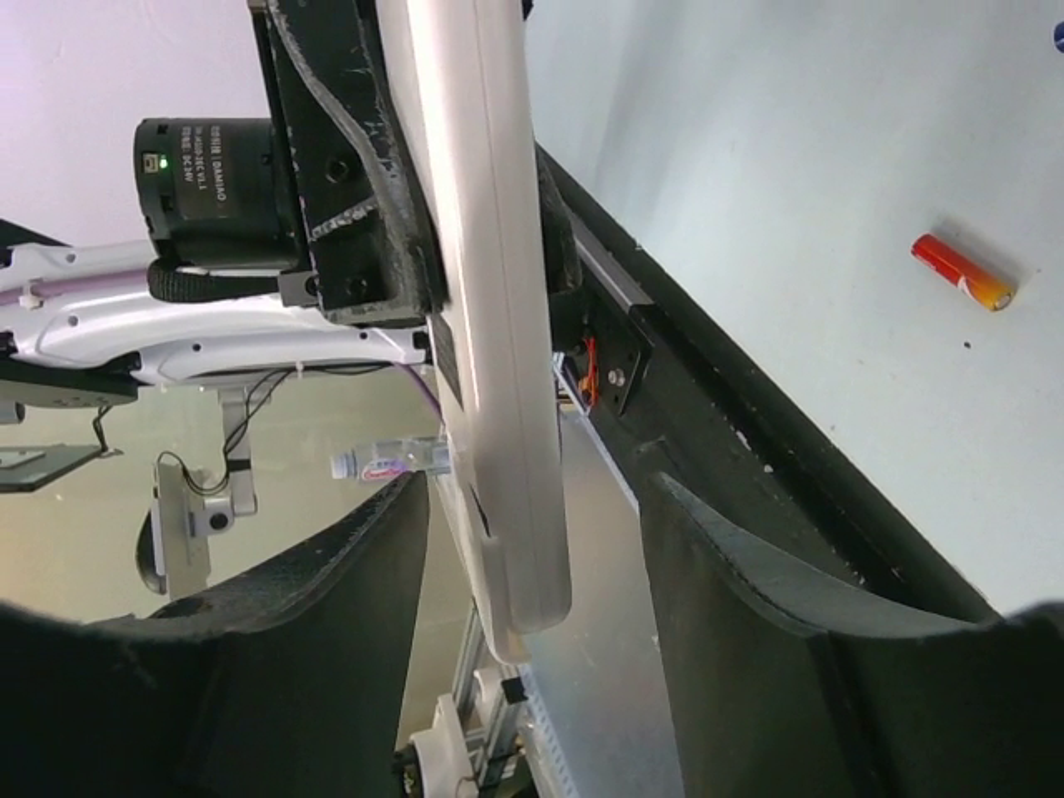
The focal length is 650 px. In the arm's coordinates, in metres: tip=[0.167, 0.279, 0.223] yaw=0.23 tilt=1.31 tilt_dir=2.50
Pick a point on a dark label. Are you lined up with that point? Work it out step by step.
Dark label: at (205, 187)
Going straight down, the gripper lands: right of the picture
Offset right in the picture ≈ -0.126 m
Offset up in the picture ≈ 0.090 m
Picture right, in the arm's axes = (cos(yaw), sin(yaw)) = (cos(0.23), sin(0.23)) = (0.974, 0.228)
Picture up, in the arm's axes = (-sin(yaw), cos(yaw)) = (-0.228, 0.974)
Move = offset right × picture right + offset up × picture up = -0.126 × (0.974, 0.228) + 0.090 × (-0.228, 0.974) = (-0.143, 0.059) m
New position = tip + move = (0.167, 0.279) + (-0.143, 0.059) = (0.024, 0.338) m
Length of the move = √((-0.143)² + 0.059²) = 0.155 m
Lined up (within 0.02 m)? 0.155 ≥ 0.02, so no
